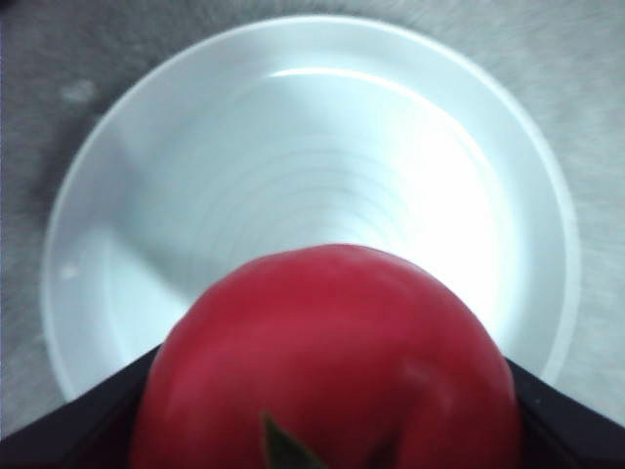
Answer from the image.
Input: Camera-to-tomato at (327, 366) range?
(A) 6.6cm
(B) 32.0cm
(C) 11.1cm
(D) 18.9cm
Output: (A) 6.6cm
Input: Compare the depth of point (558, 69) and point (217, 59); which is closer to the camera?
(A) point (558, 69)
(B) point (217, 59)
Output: (B) point (217, 59)
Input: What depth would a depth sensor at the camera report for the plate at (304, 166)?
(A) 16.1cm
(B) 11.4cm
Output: (A) 16.1cm
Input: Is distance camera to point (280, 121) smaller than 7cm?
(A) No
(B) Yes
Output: (A) No
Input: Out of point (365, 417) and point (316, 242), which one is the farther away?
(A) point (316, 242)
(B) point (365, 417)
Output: (A) point (316, 242)
